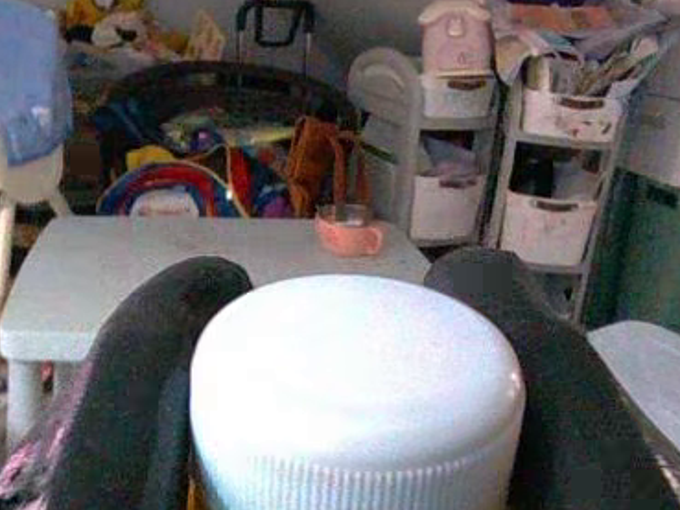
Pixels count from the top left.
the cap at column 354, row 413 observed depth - 5.8 centimetres.
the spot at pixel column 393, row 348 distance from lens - 6.6 centimetres.
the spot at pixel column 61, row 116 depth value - 132.8 centimetres.
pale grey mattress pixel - No pale grey mattress in view.
